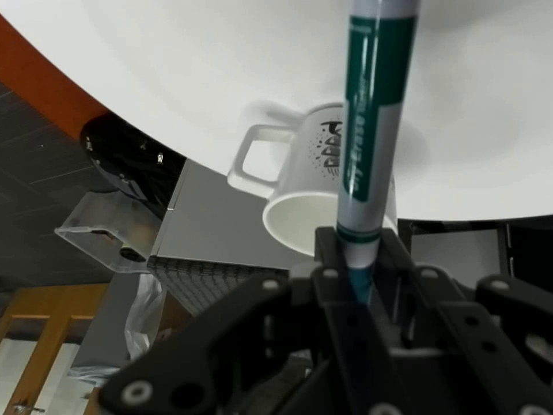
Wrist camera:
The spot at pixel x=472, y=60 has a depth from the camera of 0.26 m.
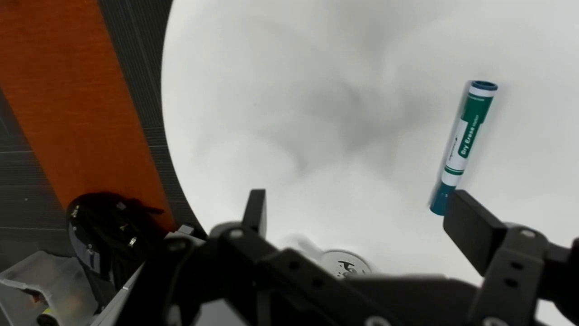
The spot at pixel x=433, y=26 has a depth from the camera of 0.27 m.
